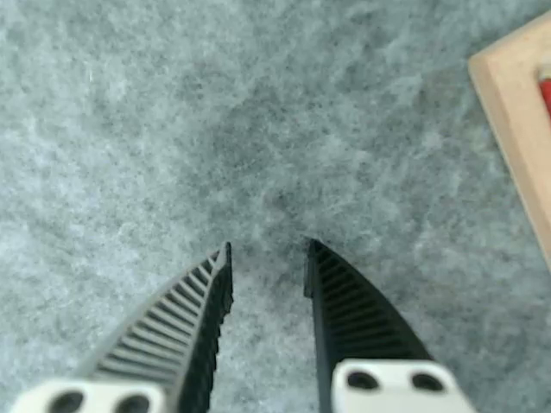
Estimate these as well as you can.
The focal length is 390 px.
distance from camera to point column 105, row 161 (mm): 114
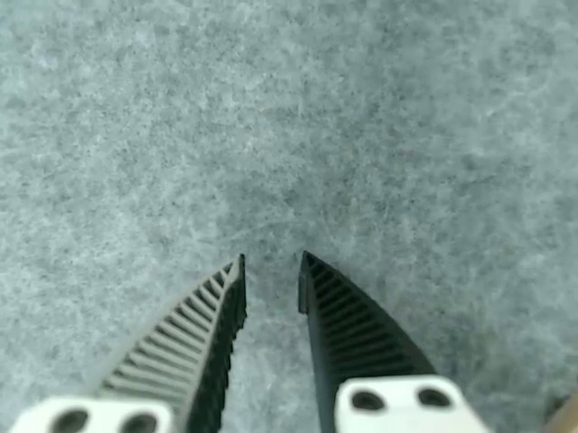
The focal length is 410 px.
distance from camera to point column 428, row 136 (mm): 126
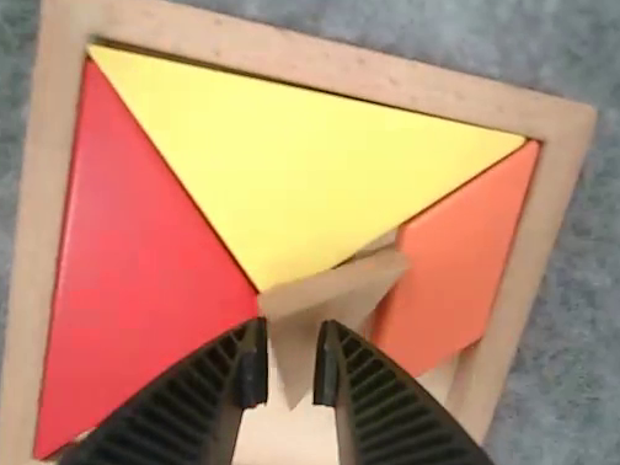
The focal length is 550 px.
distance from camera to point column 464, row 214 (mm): 128
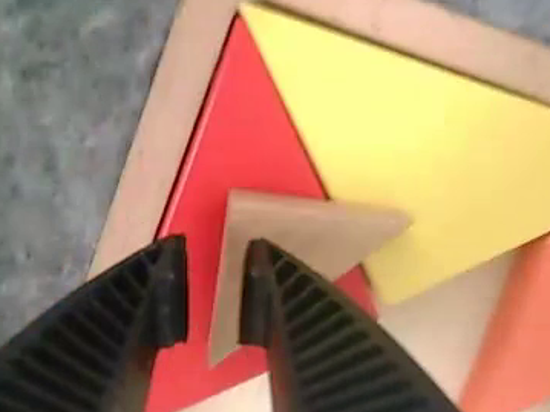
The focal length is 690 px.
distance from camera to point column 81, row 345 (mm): 94
